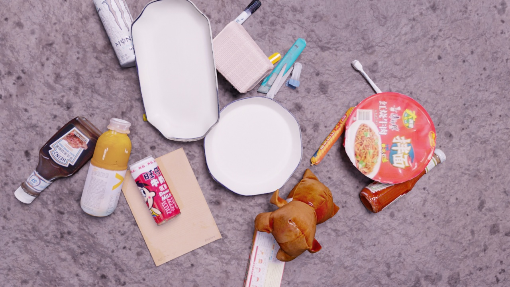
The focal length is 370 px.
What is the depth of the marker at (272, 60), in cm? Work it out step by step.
Opposite edges: (277, 52), (245, 92)
Physical size across the line of sight ≈ 11.1 cm
Size in the image = √((277 − 245)² + (92 − 52)²) = 51 px
Distance from the camera = focal length × physical size ÷ size in the image = 370 × 11.1 ÷ 51 = 80.5 cm
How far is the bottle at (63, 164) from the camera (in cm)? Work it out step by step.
Opposite edges: (18, 200), (93, 125)
Physical size across the line of sight ≈ 20.9 cm
Size in the image = √((93 − 18)² + (200 − 125)²) = 106 px
Distance from the camera = focal length × physical size ÷ size in the image = 370 × 20.9 ÷ 106 = 73.0 cm
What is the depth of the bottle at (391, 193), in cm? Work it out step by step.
Opposite edges: (363, 205), (443, 152)
Physical size across the line of sight ≈ 21.3 cm
Size in the image = √((443 − 363)² + (205 − 152)²) = 96 px
Distance from the camera = focal length × physical size ÷ size in the image = 370 × 21.3 ÷ 96 = 82.1 cm
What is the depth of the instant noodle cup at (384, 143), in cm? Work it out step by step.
Opposite edges: (343, 141), (436, 141)
Physical size across the line of sight ≈ 19.9 cm
Size in the image = 436 − 343 = 93 px
Distance from the camera = focal length × physical size ÷ size in the image = 370 × 19.9 ÷ 93 = 79.2 cm
